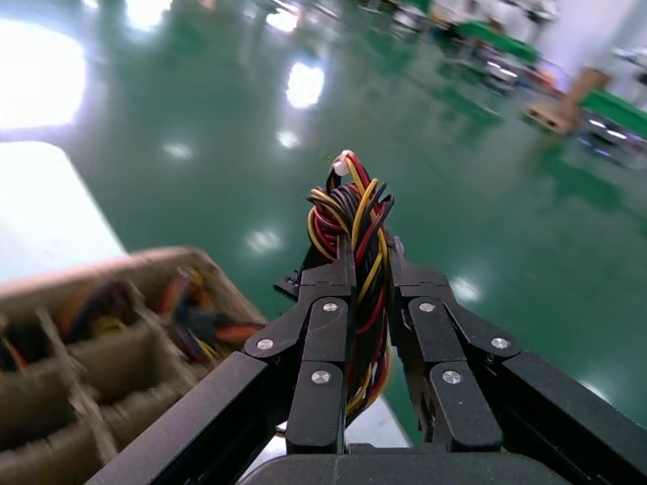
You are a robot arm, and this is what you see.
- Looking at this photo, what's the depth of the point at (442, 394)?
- 83 millimetres
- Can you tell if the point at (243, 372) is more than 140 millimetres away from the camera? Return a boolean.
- False
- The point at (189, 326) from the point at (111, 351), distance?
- 79 millimetres
